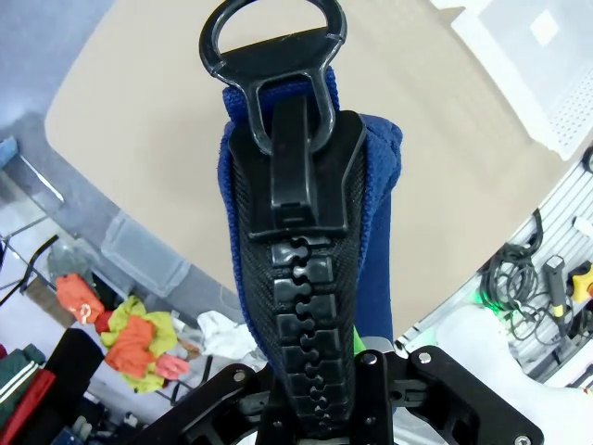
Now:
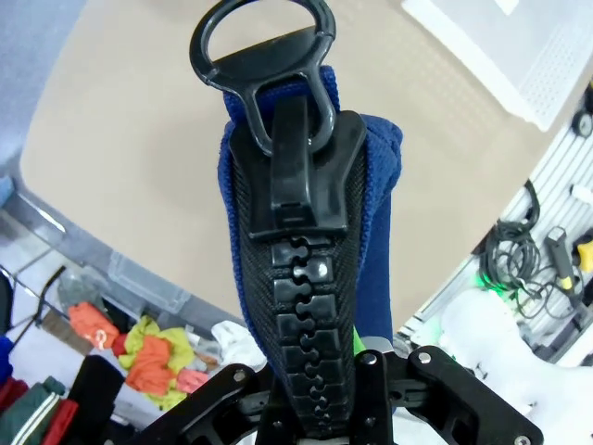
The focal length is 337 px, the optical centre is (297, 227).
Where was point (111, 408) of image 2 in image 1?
[86, 384]
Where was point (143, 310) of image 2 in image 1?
[131, 289]
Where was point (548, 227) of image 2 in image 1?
[548, 255]
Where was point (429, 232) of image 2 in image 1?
[444, 241]
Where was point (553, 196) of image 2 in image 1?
[556, 225]
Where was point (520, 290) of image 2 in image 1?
[515, 311]
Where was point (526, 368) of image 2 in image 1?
[516, 384]
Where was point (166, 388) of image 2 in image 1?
[144, 371]
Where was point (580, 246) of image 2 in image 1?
[575, 276]
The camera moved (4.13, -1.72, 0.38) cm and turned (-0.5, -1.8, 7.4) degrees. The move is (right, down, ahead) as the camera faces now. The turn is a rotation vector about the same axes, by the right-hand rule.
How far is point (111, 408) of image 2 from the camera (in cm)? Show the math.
In image 1: (86, 384)
Lens distortion: too large to triangulate
Depth ≈ 114.0 cm
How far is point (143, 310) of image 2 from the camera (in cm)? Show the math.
In image 1: (131, 289)
Lens distortion: too large to triangulate
Depth ≈ 145.8 cm
